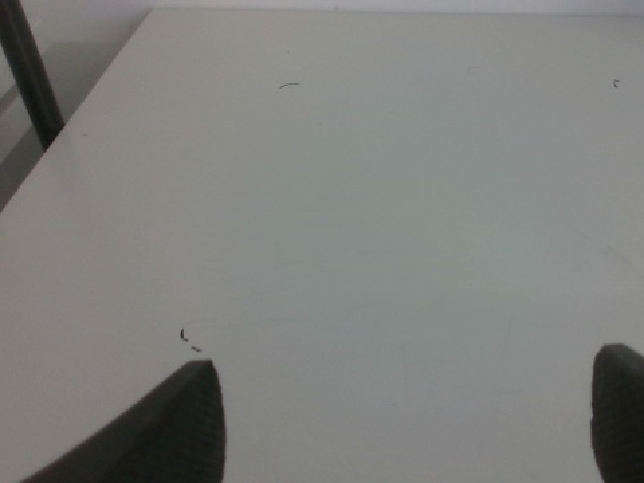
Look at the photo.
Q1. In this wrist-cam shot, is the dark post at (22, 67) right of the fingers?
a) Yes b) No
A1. b) No

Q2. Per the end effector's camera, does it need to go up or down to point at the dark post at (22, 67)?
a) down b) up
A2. b) up

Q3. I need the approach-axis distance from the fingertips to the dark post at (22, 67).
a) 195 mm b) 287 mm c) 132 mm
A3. b) 287 mm

